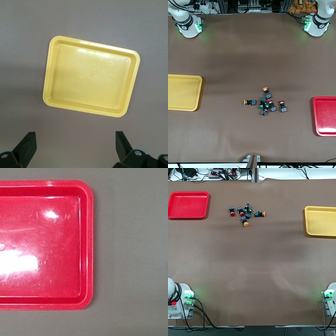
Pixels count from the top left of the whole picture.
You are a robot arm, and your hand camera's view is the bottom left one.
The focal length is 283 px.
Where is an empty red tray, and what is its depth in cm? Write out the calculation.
Position in the image: (13, 244)
Edges: (12, 181), (12, 309)
Apparent span = 309 − 181 = 128 px
True span ≈ 26.1 cm
Depth = focal length × true span / apparent span = 283 × 26.1 / 128 = 57.7 cm
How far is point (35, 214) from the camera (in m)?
0.60
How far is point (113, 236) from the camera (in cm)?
60.4
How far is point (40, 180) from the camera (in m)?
0.57
